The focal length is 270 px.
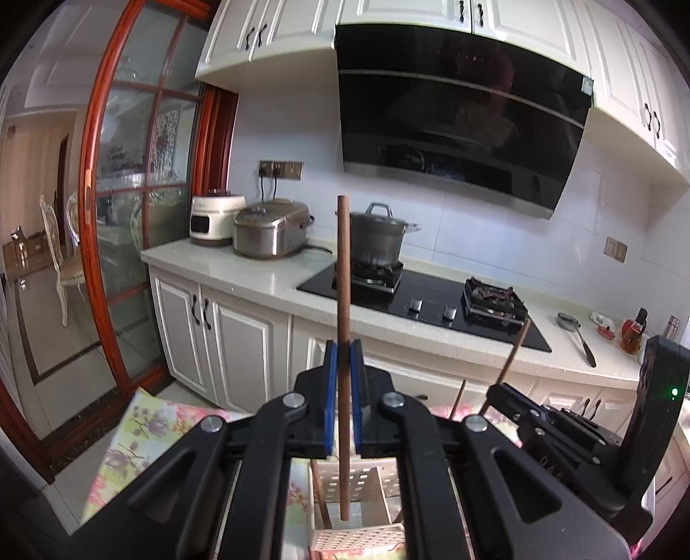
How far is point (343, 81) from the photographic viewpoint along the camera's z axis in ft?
2.452

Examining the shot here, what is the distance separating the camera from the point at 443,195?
3.421 feet

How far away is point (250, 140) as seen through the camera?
1237mm

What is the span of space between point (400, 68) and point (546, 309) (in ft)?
3.639

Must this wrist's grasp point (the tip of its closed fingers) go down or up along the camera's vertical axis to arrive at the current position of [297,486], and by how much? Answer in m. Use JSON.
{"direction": "down", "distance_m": 0.274}

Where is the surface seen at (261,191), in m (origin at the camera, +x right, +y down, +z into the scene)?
(-0.438, -0.490, 1.306)

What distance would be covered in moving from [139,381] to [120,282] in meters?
0.562

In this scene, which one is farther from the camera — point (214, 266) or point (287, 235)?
point (287, 235)

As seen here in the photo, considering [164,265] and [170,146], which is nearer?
[164,265]

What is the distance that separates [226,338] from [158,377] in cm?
77.6

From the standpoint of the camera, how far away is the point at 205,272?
81.5cm

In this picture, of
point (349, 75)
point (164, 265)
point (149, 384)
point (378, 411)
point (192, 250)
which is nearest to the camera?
point (378, 411)

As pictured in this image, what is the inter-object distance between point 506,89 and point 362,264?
31.43 inches

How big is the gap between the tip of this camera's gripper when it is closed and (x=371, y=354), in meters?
0.606

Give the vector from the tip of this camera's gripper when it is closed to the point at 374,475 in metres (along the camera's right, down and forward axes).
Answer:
(0.035, 0.180, 0.110)

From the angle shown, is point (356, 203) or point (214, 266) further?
point (356, 203)

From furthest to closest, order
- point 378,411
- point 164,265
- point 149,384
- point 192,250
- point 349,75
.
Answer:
1. point 149,384
2. point 192,250
3. point 164,265
4. point 349,75
5. point 378,411

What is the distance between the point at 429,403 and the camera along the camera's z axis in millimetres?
701

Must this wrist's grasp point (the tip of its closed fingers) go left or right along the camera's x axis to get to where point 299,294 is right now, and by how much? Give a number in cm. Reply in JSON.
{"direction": "left", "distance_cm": 12.6}

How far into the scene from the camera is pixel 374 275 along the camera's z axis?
34.12 inches

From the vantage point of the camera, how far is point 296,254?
43.70 inches

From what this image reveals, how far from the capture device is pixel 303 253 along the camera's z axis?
1.137 m

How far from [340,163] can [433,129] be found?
1.570 feet

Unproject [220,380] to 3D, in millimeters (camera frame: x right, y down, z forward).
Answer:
(-532, 417, 1004)

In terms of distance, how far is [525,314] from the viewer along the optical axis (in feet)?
2.347

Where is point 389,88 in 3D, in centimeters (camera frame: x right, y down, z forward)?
(15.7, -67.2, 72.7)

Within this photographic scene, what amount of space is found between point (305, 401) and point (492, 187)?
106.0 centimetres
